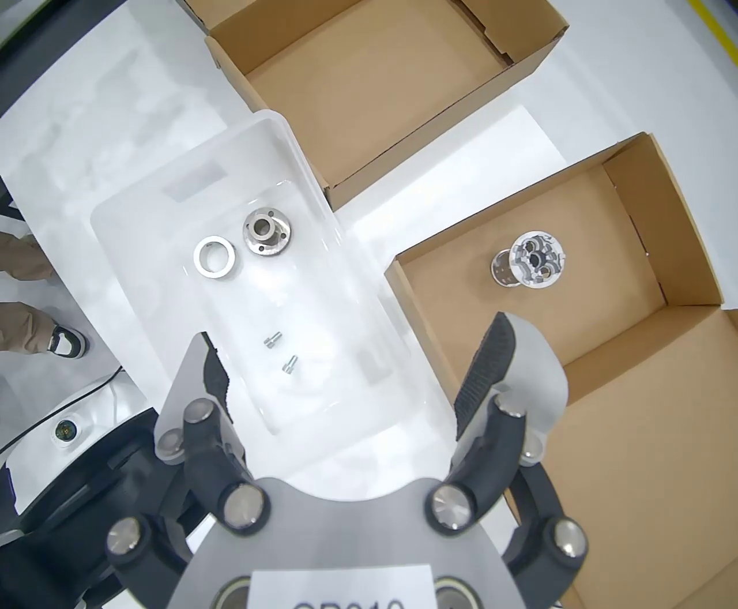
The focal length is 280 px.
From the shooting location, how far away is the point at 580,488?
0.253 m

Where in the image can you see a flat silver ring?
[214,258]

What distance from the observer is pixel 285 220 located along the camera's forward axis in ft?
1.077

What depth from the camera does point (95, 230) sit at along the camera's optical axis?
24.0 centimetres

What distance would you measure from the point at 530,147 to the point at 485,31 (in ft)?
0.504

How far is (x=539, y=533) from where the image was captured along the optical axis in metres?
0.065

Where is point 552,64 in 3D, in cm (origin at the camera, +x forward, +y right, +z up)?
(78.0, 58.9, 73.6)

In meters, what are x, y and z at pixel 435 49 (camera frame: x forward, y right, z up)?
(0.332, 0.096, 0.323)

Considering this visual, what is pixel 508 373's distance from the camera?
8.0cm

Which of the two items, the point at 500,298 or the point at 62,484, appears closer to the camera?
the point at 500,298

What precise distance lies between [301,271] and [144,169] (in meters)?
0.234

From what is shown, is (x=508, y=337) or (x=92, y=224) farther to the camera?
(x=92, y=224)

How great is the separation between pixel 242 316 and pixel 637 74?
4.484ft

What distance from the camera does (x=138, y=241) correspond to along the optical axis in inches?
10.94

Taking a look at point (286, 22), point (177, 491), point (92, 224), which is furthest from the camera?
point (286, 22)

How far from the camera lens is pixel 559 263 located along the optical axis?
0.276 m

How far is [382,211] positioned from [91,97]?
40.6cm

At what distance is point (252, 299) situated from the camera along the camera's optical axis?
33.5 centimetres

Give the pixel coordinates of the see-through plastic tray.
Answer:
(278, 124)
